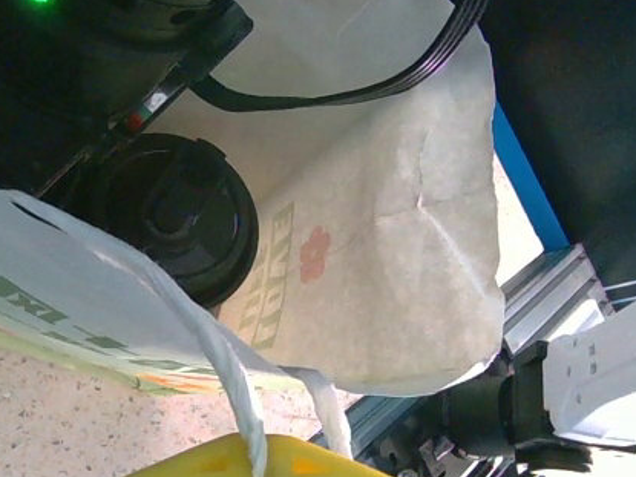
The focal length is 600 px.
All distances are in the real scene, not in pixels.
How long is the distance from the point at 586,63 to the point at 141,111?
0.621 m

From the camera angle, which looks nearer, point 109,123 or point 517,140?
point 109,123

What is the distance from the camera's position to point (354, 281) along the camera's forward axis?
22.4cm

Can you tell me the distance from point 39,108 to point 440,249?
0.425ft

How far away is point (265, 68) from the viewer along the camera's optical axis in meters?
0.261

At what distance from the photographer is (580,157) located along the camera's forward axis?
708 millimetres

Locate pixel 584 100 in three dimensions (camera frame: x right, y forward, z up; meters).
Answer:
(0.288, 0.684, 0.150)

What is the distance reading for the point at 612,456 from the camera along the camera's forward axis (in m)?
0.407

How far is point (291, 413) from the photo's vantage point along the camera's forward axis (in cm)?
43.1

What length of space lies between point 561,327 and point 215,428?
434 mm

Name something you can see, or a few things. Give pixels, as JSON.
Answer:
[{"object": "black lid", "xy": [169, 212]}]

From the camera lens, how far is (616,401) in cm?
33.1

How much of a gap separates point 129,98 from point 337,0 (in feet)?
0.358

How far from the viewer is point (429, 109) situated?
218 millimetres

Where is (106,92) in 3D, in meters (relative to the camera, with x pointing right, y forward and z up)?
(-0.053, 0.145, 0.036)

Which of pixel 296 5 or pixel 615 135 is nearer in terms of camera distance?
pixel 296 5

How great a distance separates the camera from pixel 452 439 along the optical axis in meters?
0.499
